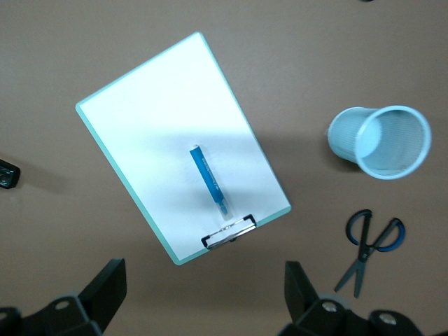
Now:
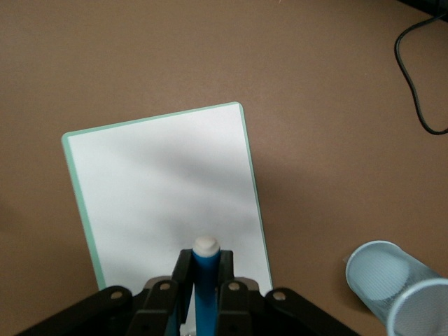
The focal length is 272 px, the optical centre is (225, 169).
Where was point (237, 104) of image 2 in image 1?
[198, 33]
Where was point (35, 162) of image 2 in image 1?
[63, 134]
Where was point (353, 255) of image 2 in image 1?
[330, 127]
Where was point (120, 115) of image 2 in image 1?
[111, 75]
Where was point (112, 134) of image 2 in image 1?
[111, 91]
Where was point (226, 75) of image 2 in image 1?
[181, 13]
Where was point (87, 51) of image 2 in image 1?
[69, 32]
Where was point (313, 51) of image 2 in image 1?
out of view
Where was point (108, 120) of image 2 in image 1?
[104, 81]
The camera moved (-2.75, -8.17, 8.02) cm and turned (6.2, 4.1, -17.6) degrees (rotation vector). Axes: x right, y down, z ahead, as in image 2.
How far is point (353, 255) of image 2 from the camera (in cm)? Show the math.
In image 1: (330, 127)
Lens distortion: small
Without the rotation = (330, 127) rotated by (-6.2, -4.1, 17.6) degrees = (311, 187)
Parallax in y = 187 − 255 = -68 px
Pixels from centre = 187 − 169 = 18 px
Depth = (focal length × move down − pixels from centre × move ahead) / parallax = (272 × (-8.17) − 18 × 8.02) / (-68) = (-2222.24 − 144.36) / (-68) = -2366.6 / (-68) = 34.8 cm
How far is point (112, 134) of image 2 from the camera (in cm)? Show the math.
In image 1: (111, 91)
Lens distortion: small
Without the rotation = (111, 91) rotated by (-6.2, -4.1, 17.6) degrees = (117, 86)
Parallax in y = 86 − 134 = -48 px
Pixels from centre = 86 − 169 = -83 px
Depth = (focal length × move down − pixels from centre × move ahead) / parallax = (272 × (-8.17) − (-83) × 8.02) / (-48) = (-2222.24 − (-665.66)) / (-48) = -1556.58 / (-48) = 32.4 cm
